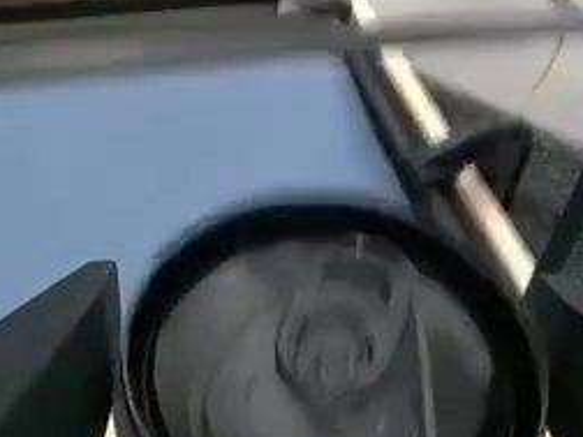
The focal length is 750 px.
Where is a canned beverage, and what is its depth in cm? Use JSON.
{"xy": [334, 371], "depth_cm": 9.0}
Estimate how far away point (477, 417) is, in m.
0.091
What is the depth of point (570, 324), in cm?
9.3
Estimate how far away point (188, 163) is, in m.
0.411
